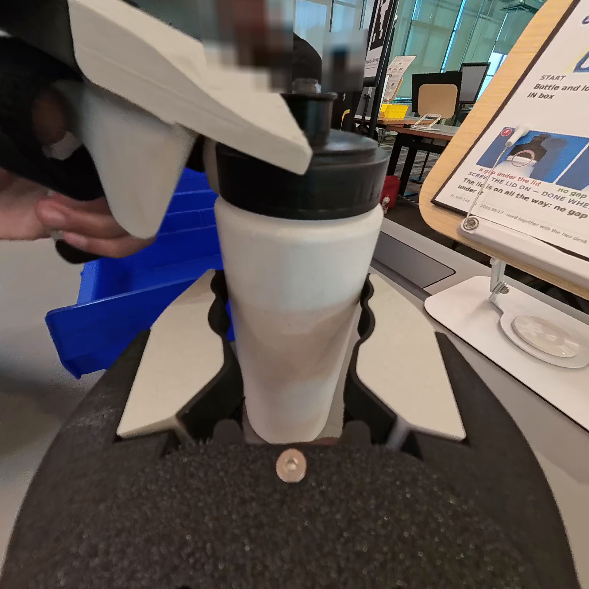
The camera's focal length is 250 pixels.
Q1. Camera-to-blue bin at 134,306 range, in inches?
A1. approximately 7.2 inches

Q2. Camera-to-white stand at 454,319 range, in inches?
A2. approximately 12.4 inches

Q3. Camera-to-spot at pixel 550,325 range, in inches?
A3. approximately 11.9 inches

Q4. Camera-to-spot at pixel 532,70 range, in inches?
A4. approximately 8.6 inches

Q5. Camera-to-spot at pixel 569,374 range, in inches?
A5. approximately 10.1 inches

